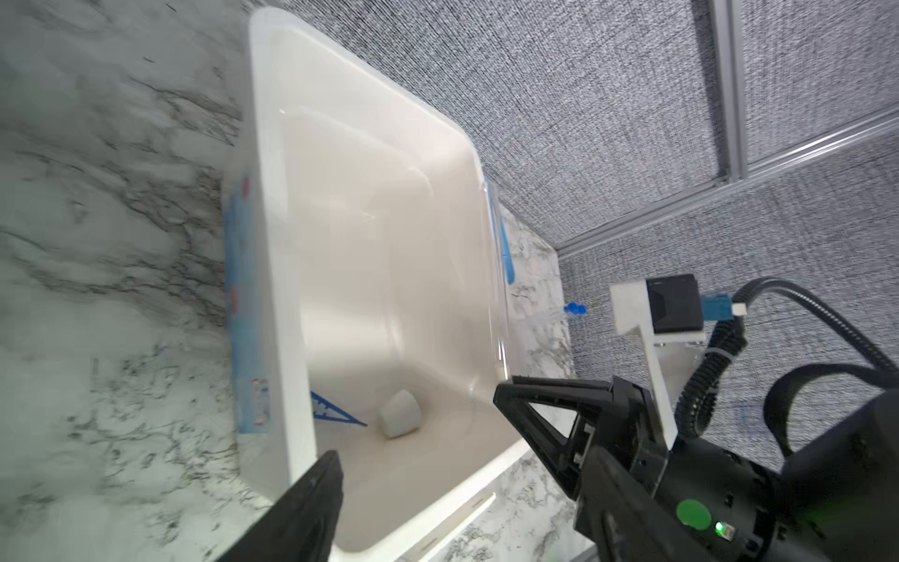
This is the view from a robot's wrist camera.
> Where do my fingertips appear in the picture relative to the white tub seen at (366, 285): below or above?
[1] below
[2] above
[1]
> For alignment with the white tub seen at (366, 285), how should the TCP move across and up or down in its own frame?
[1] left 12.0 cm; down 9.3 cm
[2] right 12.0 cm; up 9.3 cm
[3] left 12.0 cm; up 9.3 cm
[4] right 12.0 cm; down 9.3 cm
[1]
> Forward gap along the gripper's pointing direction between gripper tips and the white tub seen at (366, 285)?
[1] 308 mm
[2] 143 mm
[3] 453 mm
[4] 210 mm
[1]
